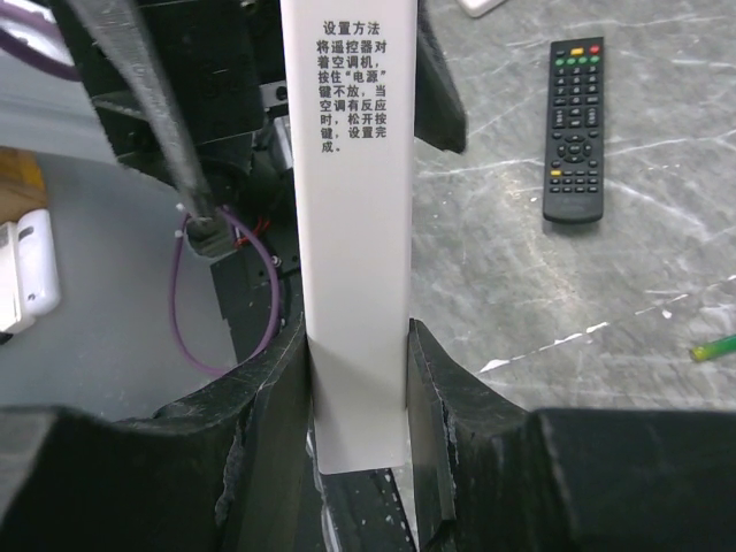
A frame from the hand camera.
Please report the distance between the lens and pixel <359, 108>.
0.10 m.

Tell me the distance from the viewpoint to pixel <428, 89>.
0.15 m.

Looking at this photo, what's the depth of pixel <265, 378>?
0.09 m.

Using depth, how far is pixel <654, 122> from pixel <428, 89>?
0.34 m.

